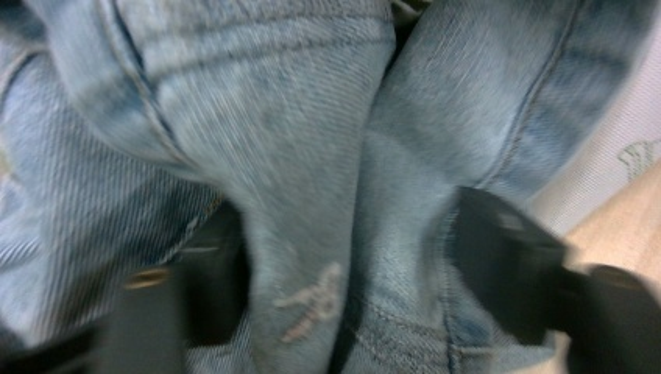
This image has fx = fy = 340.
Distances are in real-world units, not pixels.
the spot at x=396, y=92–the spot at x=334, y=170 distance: 32 millimeters.
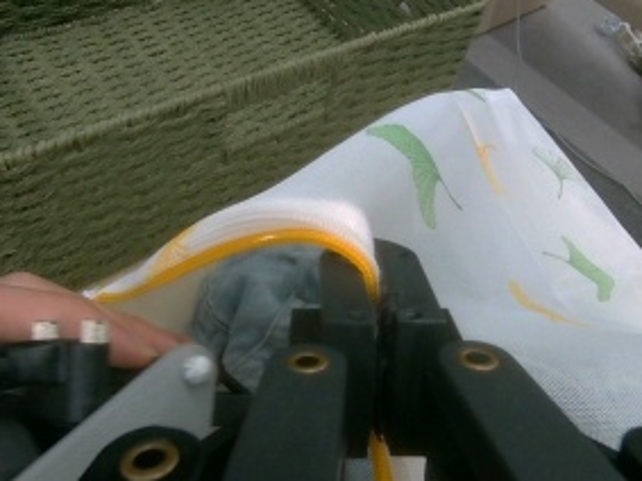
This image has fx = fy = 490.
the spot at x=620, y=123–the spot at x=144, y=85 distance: 1690 millimeters.
